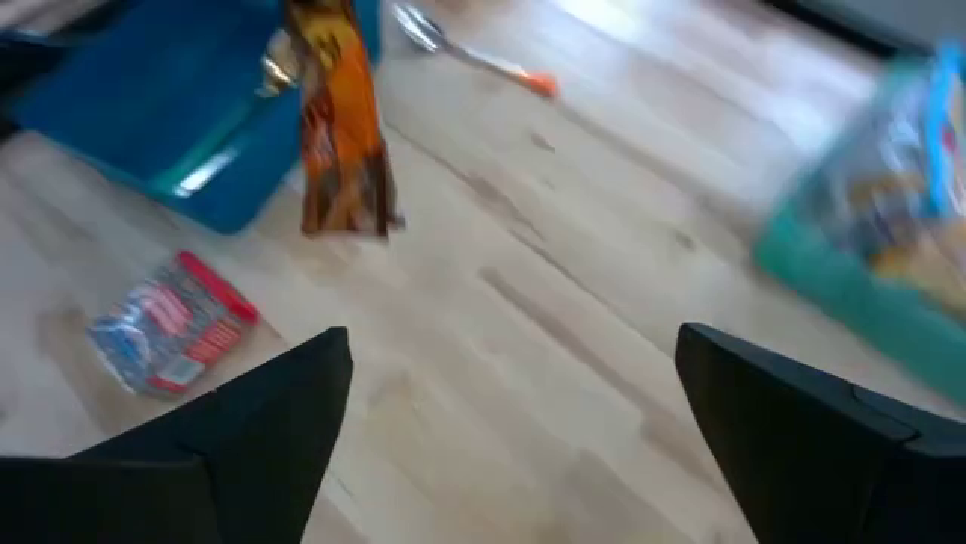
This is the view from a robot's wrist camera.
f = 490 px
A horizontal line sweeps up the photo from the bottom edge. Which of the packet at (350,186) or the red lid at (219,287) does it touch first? the red lid
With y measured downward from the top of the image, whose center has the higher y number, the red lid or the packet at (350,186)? the red lid
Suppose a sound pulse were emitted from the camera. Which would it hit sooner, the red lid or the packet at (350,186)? the packet
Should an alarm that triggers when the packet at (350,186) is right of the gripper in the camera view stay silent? yes
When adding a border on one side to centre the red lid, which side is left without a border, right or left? right
